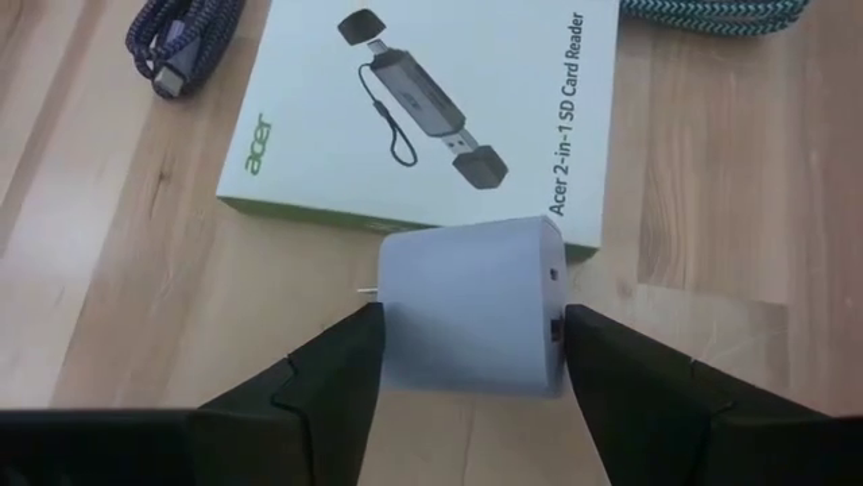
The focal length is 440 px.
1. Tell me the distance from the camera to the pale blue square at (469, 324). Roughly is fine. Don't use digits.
ten centimetres
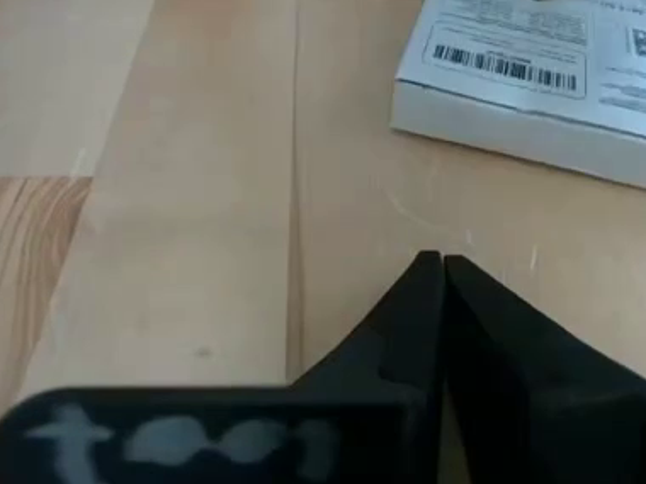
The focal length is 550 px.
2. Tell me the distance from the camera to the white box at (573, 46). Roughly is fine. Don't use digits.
fourteen centimetres
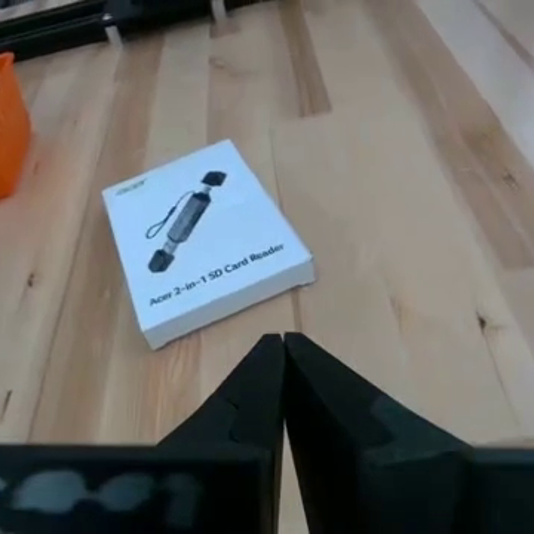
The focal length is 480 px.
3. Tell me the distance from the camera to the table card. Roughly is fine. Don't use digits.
twenty-four centimetres
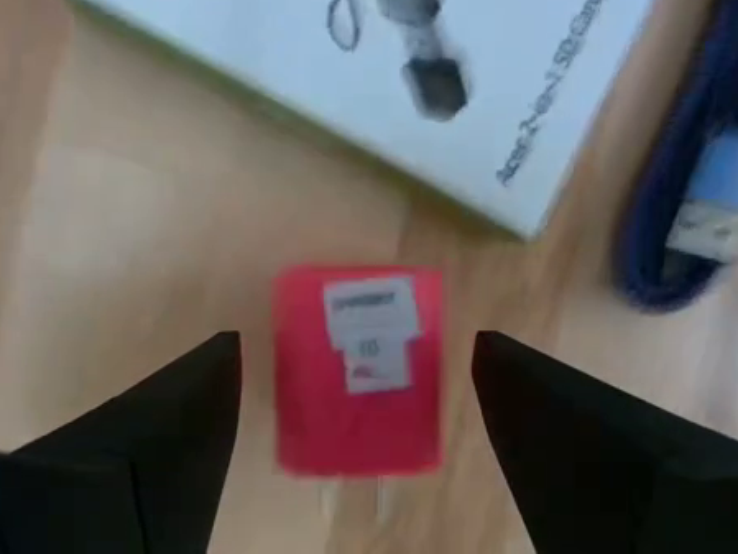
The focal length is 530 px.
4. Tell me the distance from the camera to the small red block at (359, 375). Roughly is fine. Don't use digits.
ten centimetres
